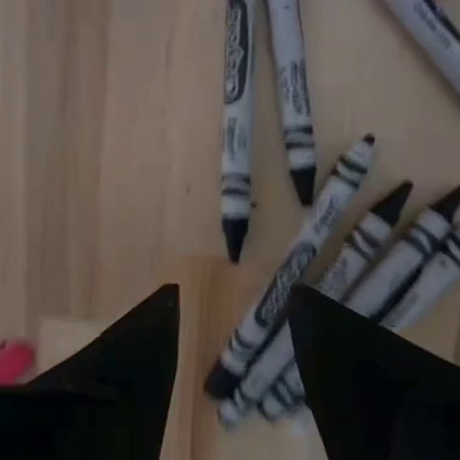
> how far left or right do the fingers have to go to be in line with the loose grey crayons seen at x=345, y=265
Looks like 31 millimetres to the right.
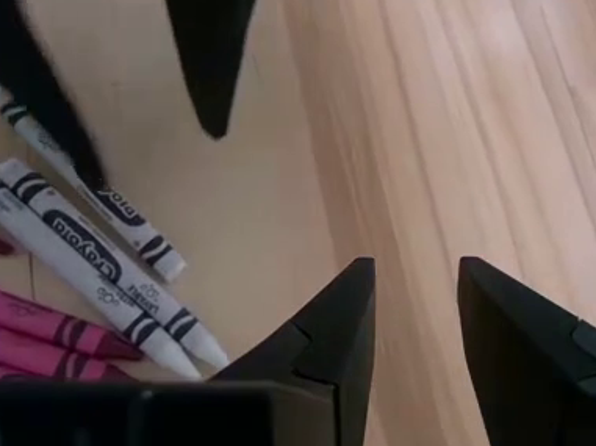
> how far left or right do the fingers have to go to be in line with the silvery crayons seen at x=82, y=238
Looks like 99 millimetres to the left.
